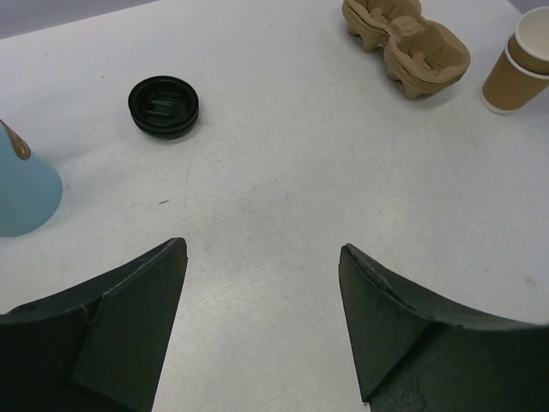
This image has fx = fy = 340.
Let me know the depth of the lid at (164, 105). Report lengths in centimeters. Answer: 46.0 cm.
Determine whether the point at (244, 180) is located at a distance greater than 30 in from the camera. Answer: No.
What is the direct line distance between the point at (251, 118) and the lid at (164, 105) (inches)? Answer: 4.8 in.
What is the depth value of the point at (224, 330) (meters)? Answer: 0.376 m.
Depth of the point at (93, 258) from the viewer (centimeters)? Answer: 39.5 cm.
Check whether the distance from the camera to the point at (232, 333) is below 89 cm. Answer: Yes.
